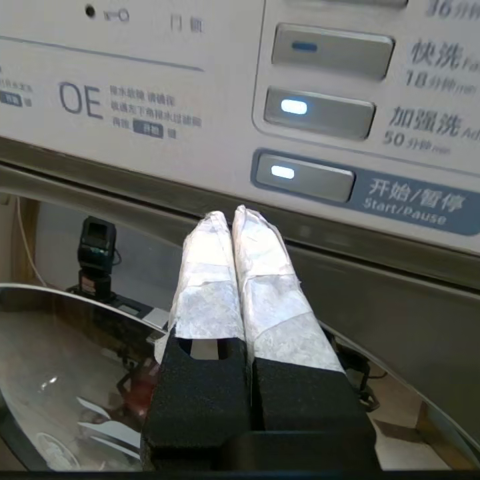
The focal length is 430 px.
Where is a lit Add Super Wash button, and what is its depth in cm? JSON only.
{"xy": [319, 112], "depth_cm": 12.7}
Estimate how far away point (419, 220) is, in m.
0.132
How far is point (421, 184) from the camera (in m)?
0.127
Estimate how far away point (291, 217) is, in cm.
14.9
